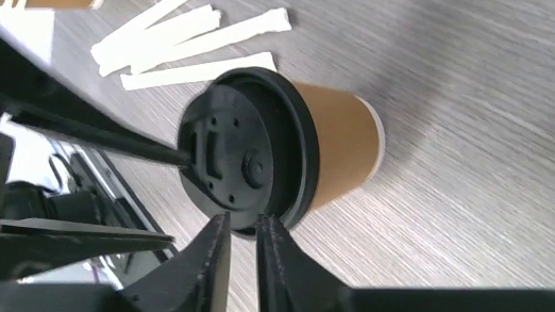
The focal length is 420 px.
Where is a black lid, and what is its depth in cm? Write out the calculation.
Location: (248, 130)
Opposite edges: (240, 69), (255, 223)
Apparent size = √((255 - 240)² + (223 - 69)²) = 155 px
Real size ≈ 7.4 cm
Distance from the camera = focal length × real size / apparent size = 420 × 7.4 / 155 = 20.1 cm
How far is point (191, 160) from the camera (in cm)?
22.5
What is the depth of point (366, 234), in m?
0.27
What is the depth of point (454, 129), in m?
0.22
